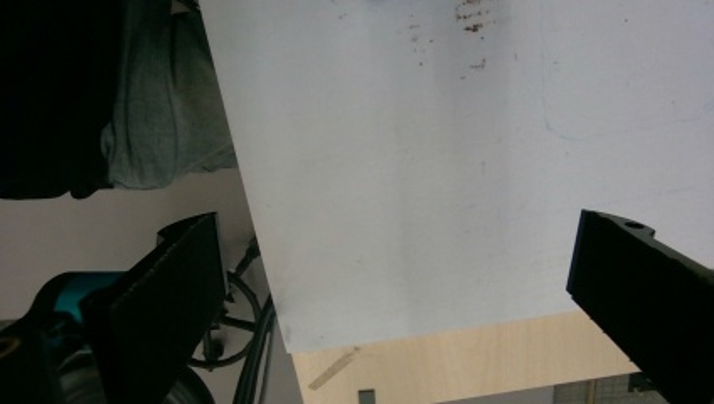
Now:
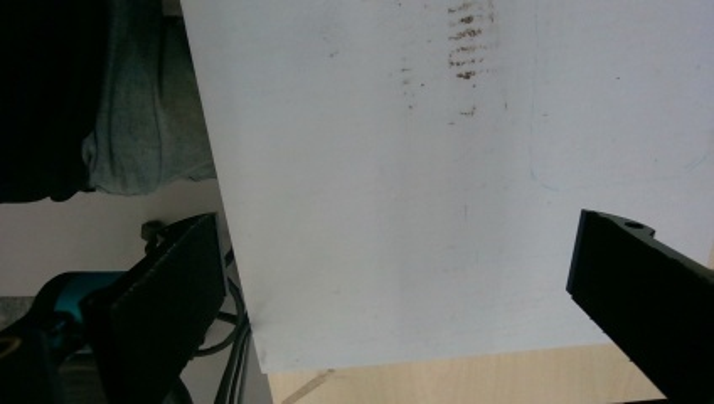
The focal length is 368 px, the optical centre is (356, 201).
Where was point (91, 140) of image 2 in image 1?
[109, 130]
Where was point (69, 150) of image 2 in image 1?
[88, 141]
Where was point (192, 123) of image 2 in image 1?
[206, 108]
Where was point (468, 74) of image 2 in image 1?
[476, 27]
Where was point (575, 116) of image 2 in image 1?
[585, 62]
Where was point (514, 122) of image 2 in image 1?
[525, 72]
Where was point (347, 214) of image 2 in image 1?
[365, 178]
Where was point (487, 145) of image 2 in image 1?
[500, 98]
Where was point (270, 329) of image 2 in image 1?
[294, 304]
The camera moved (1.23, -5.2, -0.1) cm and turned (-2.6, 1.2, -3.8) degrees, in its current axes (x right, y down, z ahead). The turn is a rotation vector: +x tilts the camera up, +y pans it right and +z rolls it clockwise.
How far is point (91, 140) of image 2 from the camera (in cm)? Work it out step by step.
Same point in image 1: (109, 130)
Lens distortion: small
With the camera's turn undone = (109, 130) rotated by (2.6, -1.2, 3.8) degrees = (101, 94)
Parallax in y = 94 - 140 = -46 px
Pixels from centre = 94 - 201 = -107 px
Depth = (focal length · move down - pixels from centre · move ahead) / parallax = (368 · (-5.2) - (-107) · (-0.1)) / (-46) = (-1913.6 - 10.7) / (-46) = -1924.3 / (-46) = 41.8 cm
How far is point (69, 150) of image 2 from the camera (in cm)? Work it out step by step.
Same point in image 1: (88, 141)
Lens distortion: small
With the camera's turn undone = (88, 141) rotated by (2.6, -1.2, 3.8) degrees = (79, 104)
Parallax in y = 104 - 150 = -46 px
Pixels from centre = 104 - 201 = -97 px
Depth = (focal length · move down - pixels from centre · move ahead) / parallax = (368 · (-5.2) - (-97) · (-0.1)) / (-46) = (-1913.6 - 9.7) / (-46) = -1923.3 / (-46) = 41.8 cm
